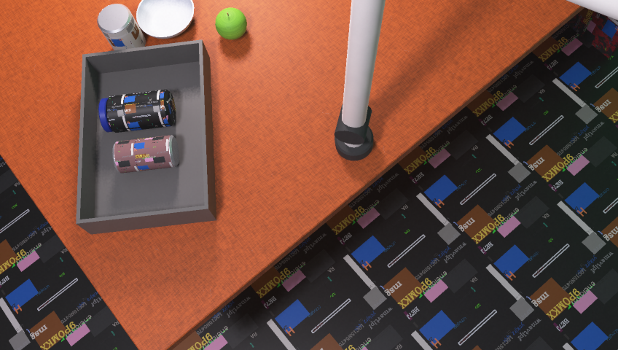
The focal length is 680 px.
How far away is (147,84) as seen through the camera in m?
1.498

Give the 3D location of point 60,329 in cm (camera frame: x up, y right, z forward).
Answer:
(-44.7, -71.9, 196.5)

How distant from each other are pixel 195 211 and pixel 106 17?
475mm

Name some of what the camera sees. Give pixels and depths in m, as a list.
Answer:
- bowl [165,17]: 1.558 m
- jar [137,111]: 1.393 m
- can [120,28]: 1.430 m

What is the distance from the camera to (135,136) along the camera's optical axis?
145.5 cm

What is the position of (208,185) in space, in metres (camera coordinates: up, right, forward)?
(-0.021, -0.196, 1.334)

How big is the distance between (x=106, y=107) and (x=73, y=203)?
0.693ft

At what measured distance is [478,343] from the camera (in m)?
1.854

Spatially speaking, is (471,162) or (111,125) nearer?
(111,125)

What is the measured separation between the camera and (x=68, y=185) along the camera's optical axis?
4.691 ft

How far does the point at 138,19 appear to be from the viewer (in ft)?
5.011

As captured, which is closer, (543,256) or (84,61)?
(84,61)

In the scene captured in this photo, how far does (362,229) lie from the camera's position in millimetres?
1997

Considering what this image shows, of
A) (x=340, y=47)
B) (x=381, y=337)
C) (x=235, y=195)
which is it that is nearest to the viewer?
(x=235, y=195)

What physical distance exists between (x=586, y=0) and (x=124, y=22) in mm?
968

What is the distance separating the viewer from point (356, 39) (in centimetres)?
99.3

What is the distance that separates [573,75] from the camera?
2117mm

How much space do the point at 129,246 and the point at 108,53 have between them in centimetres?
41.6
